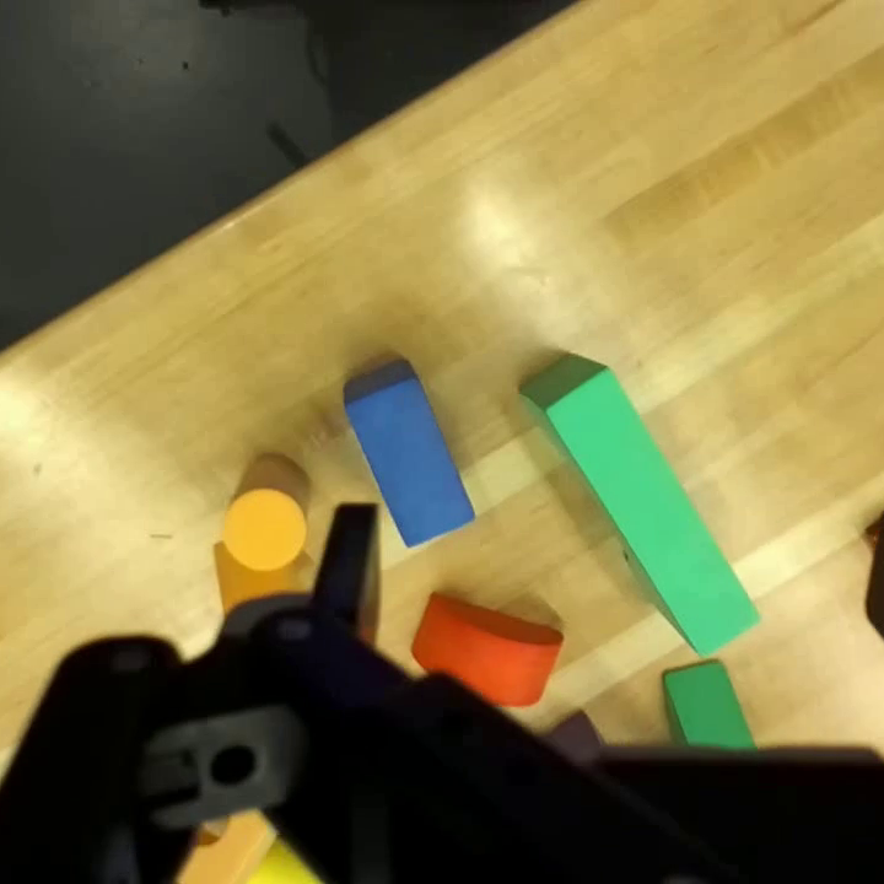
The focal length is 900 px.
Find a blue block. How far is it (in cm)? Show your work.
Location: (383, 400)
Endpoints: (370, 467), (442, 437)
Span in the image = √((442 − 370)² + (467 − 437)²) = 78 px
Real span ≈ 3.5 cm
Depth = focal length × real span / span in the image = 900 × 3.5 / 78 = 40.4 cm
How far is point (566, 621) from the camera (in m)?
0.52
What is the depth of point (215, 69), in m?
1.40
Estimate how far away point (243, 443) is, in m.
0.48
